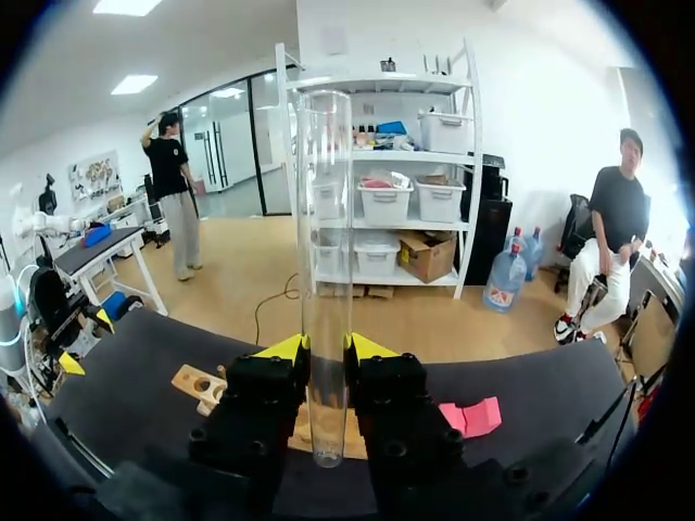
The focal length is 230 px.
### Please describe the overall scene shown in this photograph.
A gripper with yellow-tipped fingers holds a clear tube above a dark table, on which a wooden piece with holes and a pink object are visible. Behind it is a bright room with a wooden floor, a white shelving unit filled with storage bins, and large blue water bottles. One person stands on the left, and another wearing a dark cap sits on the right.

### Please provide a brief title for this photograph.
Robot Gripper in a Workshop

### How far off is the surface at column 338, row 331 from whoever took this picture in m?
0.1 m

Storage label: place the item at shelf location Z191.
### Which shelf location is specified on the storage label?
The specified shelf location is Z191.

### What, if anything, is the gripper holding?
The gripper is holding a clear, transparent tube upright between its yellow-tipped fingers.

